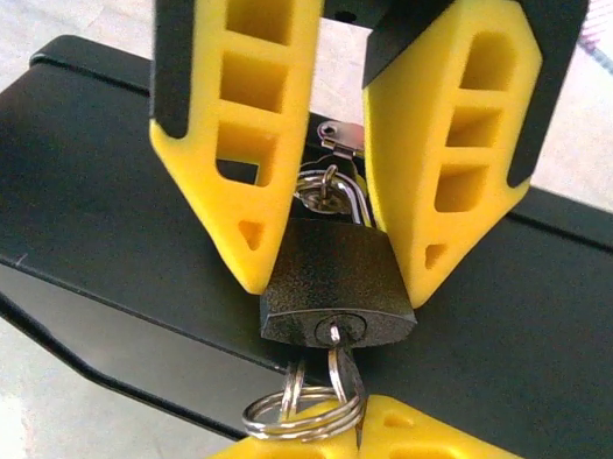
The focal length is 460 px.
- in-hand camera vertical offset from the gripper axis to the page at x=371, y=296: no page in this image
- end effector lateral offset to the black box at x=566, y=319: right 0.057 metres
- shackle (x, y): x=333, y=193
